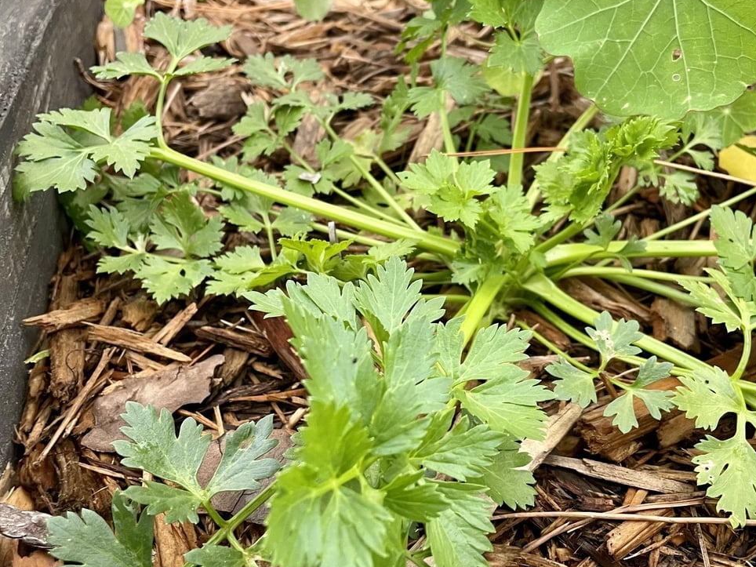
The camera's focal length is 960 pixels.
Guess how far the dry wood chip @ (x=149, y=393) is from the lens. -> About 35.6 centimetres
